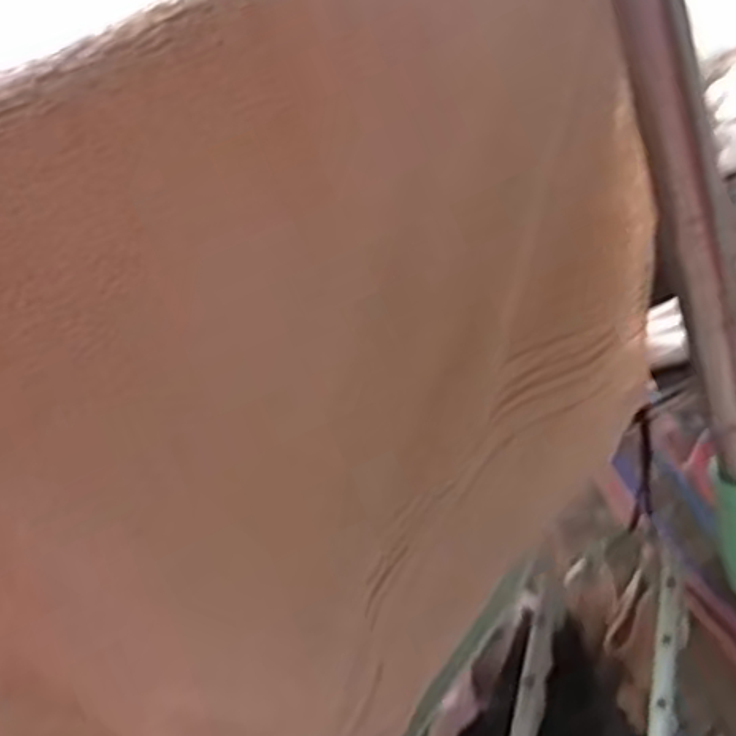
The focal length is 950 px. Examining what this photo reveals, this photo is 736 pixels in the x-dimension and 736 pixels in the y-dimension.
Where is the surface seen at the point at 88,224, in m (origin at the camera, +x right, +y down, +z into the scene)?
(-0.057, -0.030, 0.194)

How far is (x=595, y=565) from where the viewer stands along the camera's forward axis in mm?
865

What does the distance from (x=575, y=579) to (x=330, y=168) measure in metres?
0.688

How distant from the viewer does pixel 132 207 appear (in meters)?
0.201

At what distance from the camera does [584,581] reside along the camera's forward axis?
868mm

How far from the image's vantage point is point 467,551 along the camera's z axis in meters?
0.466

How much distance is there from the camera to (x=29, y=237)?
0.183 m

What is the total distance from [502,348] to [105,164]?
24.1cm

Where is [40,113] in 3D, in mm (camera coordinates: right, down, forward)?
(-60, -47, 171)

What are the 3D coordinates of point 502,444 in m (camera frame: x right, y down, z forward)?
(0.064, 0.034, 0.460)

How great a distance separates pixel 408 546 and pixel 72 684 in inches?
7.50

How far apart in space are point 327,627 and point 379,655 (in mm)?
60

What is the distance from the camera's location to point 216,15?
194 millimetres

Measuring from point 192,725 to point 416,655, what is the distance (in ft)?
0.574

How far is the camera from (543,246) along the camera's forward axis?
36.7 centimetres

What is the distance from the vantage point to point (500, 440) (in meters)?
0.455

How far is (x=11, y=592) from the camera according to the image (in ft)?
0.706
